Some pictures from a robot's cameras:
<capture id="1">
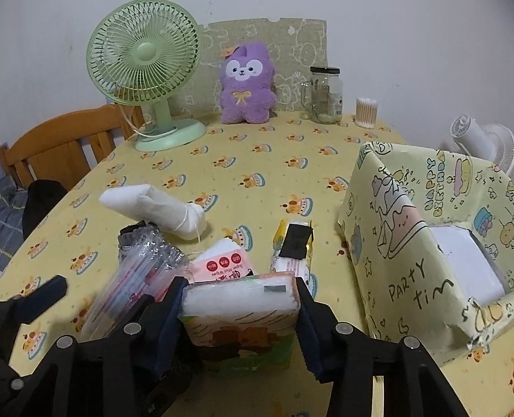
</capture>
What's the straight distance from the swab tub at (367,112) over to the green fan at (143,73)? 50.0 cm
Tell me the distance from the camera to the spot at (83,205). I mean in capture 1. 31.7 cm
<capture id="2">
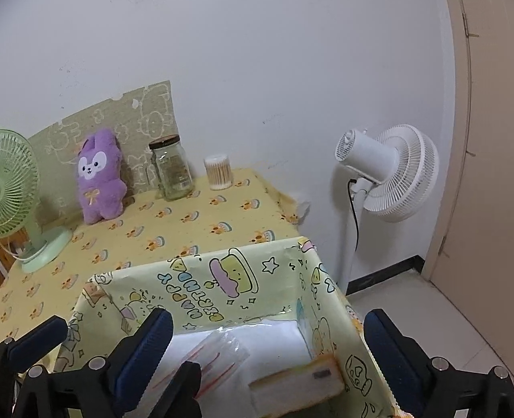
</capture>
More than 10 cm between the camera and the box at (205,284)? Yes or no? yes
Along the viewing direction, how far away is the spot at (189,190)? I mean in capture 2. 56.9 cm
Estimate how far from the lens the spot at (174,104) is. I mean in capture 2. 57.7 cm
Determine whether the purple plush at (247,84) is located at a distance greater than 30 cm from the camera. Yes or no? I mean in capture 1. yes
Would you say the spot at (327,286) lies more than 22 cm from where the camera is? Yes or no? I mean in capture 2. no
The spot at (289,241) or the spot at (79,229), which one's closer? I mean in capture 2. the spot at (289,241)
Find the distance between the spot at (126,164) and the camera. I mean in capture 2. 60.2 cm
